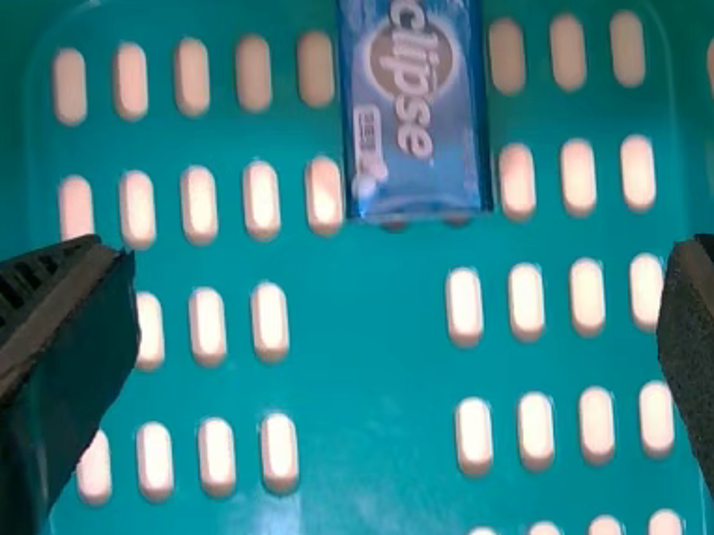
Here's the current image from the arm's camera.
The 3D distance between the spot at <253, 419> and the spot at <328, 167> comes to 7.6 cm.
Judging by eye, the spot at <359, 427> is 21.9 cm from the camera.
From the lens, the spot at <621, 270> is about 20.8 cm away.
The spot at <399, 245> appears at a camera distance of 21.4 cm.
The camera is separated from the spot at <544, 470> by 21.4 cm.
A string stretched from the spot at <677, 85> to the spot at <359, 427> would measure 13.7 cm.
